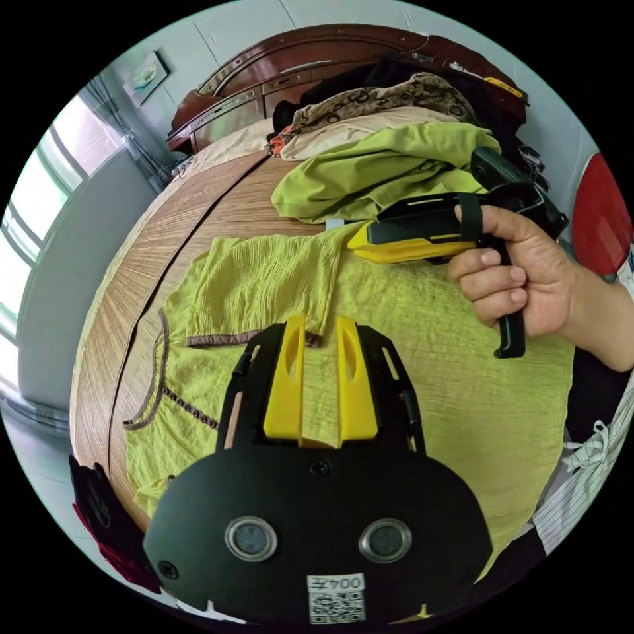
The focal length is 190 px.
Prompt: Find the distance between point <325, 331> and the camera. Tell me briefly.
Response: Seen from the camera, point <325, 331> lies at a depth of 0.259m.

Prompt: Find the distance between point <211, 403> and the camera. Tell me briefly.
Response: Seen from the camera, point <211, 403> lies at a depth of 0.259m.

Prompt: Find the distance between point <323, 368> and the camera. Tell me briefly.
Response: Seen from the camera, point <323, 368> lies at a depth of 0.242m.

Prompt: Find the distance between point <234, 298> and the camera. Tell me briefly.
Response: Seen from the camera, point <234, 298> lies at a depth of 0.309m.

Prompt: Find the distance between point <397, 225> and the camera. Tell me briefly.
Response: Seen from the camera, point <397, 225> lies at a depth of 0.173m.

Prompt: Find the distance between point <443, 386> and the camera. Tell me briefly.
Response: Seen from the camera, point <443, 386> lies at a depth of 0.194m.

